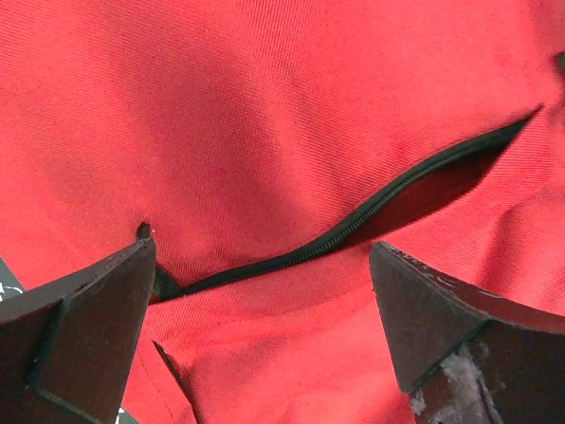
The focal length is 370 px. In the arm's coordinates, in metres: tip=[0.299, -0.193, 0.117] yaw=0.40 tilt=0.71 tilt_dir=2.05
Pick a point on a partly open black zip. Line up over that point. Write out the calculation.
Partly open black zip: pixel (360, 219)
Going straight down, the gripper lands at: (265, 234)
Gap right in the image ≈ 0.042 m
Gap up in the image ≈ 0.008 m
Image right, in the arm's axes = (cos(yaw), sin(yaw)) = (cos(0.40), sin(0.40)) = (0.921, 0.389)
Image up, in the arm's axes = (-sin(yaw), cos(yaw)) = (-0.389, 0.921)
Move = gap right * image right + gap up * image up = 0.042 * (0.921, 0.389) + 0.008 * (-0.389, 0.921) = (0.036, 0.024) m
New position = tip + move = (0.299, -0.193) + (0.036, 0.024) = (0.335, -0.169) m
Length of the move = sqrt(0.036^2 + 0.024^2) = 0.043 m
Lined up before moving (within 0.02 m)? 0.043 >= 0.02, so no
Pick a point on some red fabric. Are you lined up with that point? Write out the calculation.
Red fabric: pixel (247, 93)
Going straight down, the gripper lands at: (265, 234)
Gap right in the image ≈ -0.008 m
Gap up in the image ≈ 0.062 m
Image right, in the arm's axes = (cos(yaw), sin(yaw)) = (cos(0.40), sin(0.40)) = (0.921, 0.389)
Image up, in the arm's axes = (-sin(yaw), cos(yaw)) = (-0.389, 0.921)
Move = gap right * image right + gap up * image up = -0.008 * (0.921, 0.389) + 0.062 * (-0.389, 0.921) = (-0.031, 0.054) m
New position = tip + move = (0.299, -0.193) + (-0.031, 0.054) = (0.268, -0.139) m
Length of the move = sqrt((-0.031)^2 + 0.054^2) = 0.062 m
Lined up (within 0.02 m)? 0.062 >= 0.02, so no
